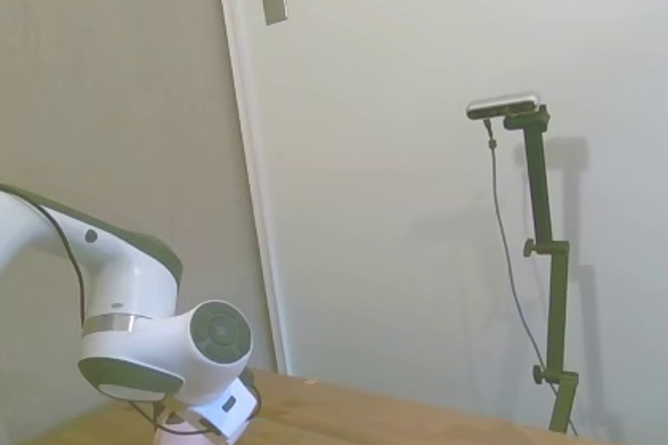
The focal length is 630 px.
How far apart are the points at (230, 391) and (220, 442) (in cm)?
9.1
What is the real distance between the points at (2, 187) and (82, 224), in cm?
8.5
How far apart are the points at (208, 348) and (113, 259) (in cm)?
14.6
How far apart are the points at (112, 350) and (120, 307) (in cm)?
4.8
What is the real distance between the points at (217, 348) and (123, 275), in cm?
13.3
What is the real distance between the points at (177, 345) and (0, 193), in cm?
21.3
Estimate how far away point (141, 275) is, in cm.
67.1
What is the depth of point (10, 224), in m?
0.539
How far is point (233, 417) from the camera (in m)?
0.766
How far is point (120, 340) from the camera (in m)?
0.632
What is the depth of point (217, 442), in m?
0.827
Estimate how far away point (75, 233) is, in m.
0.620
